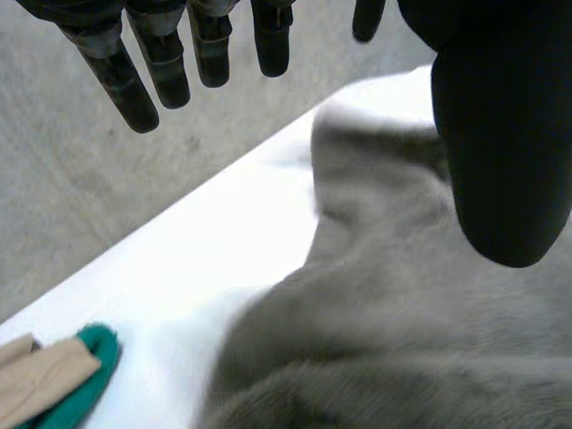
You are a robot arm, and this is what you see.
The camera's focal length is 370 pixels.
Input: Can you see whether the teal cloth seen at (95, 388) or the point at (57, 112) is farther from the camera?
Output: the point at (57, 112)
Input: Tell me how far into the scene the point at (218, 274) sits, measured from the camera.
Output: 39.0cm
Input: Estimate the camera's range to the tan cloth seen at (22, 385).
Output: 26.6cm
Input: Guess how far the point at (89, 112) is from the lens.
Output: 54.4cm
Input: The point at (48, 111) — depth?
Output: 51.1cm
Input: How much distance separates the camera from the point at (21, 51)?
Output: 48.3cm
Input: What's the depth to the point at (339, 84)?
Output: 87.6cm
